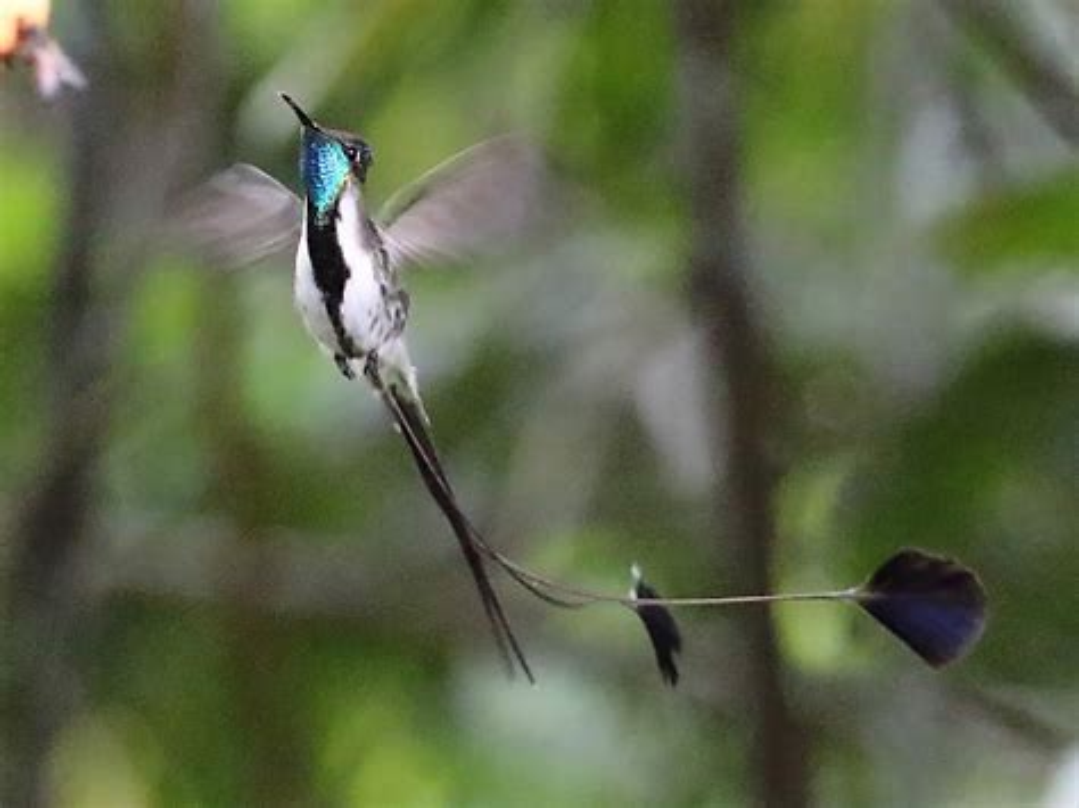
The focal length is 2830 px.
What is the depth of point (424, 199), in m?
0.571
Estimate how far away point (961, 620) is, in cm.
52.4
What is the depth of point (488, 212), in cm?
56.3
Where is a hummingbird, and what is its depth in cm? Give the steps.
Position in the image: (379, 353)
Edges: (228, 169), (952, 661)
Span in the image = sqrt((952 - 228)^2 + (661 - 169)^2) = 875 px
True span ≈ 16.7 cm
Depth = focal length * true span / span in the image = 2830 * 16.7 / 875 = 54.0 cm
